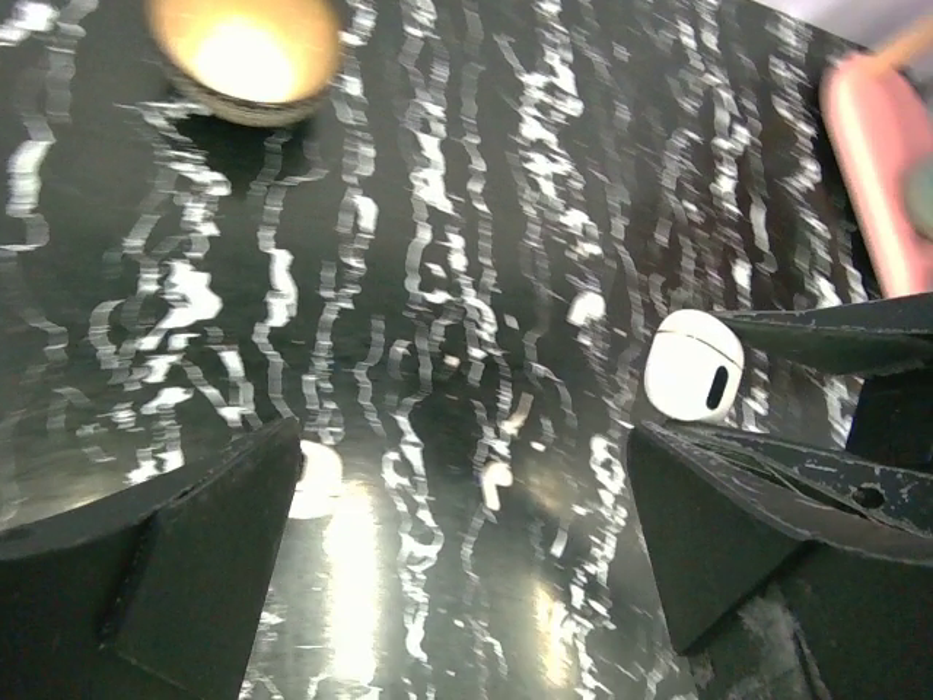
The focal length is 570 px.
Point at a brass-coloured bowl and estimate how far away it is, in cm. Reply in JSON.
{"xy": [257, 61], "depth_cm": 34.6}
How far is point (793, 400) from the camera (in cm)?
54.6
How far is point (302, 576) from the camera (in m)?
0.341
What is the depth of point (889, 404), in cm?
22.7
